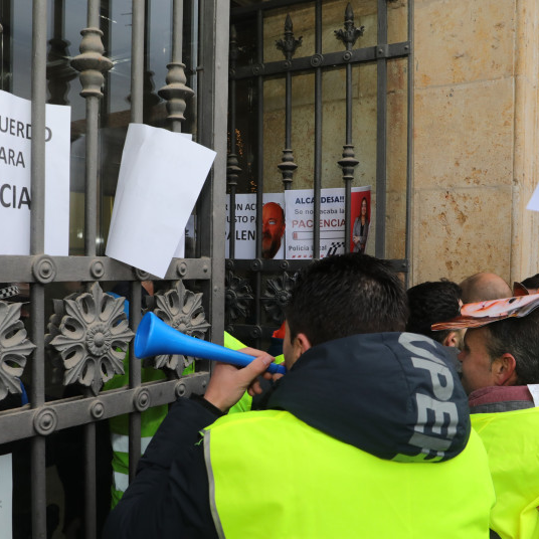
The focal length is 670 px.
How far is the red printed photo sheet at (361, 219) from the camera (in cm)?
371.3
